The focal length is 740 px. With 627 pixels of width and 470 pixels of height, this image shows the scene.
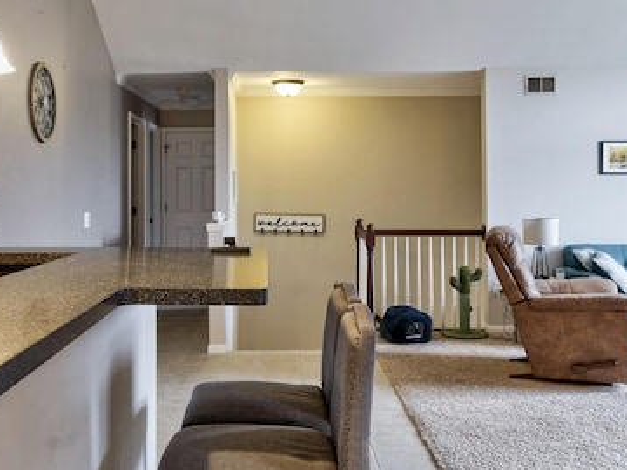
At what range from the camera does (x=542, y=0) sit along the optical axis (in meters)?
6.14

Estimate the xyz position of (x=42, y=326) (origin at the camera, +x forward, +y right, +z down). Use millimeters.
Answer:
(1097, -417, 140)

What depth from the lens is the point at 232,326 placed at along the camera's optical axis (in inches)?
245

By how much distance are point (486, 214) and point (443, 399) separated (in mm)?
2719

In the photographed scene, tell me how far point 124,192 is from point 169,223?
1640mm

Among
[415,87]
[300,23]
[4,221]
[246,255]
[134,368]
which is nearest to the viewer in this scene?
[134,368]

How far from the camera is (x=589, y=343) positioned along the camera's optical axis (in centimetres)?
493

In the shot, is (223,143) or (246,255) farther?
(223,143)

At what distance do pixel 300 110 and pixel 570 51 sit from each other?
265 cm

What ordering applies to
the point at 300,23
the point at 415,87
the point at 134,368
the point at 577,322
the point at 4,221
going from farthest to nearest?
the point at 415,87
the point at 300,23
the point at 577,322
the point at 4,221
the point at 134,368

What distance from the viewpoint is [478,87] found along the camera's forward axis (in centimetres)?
792

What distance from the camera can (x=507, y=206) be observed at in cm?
694

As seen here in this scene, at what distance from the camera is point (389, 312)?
6.47 meters

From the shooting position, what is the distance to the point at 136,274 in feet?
5.98

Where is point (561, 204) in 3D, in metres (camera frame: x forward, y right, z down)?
(6.99, 2.20, -0.26)

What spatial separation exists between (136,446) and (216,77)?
193 inches

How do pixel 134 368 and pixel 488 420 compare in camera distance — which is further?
pixel 488 420

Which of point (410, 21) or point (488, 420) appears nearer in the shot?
point (488, 420)

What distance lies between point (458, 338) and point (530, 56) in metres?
2.52

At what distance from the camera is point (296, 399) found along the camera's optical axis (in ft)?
6.89

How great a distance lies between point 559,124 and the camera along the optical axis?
6989 mm

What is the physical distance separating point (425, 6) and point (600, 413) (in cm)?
341

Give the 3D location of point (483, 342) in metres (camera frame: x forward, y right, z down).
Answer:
(6.44, 1.42, 0.91)
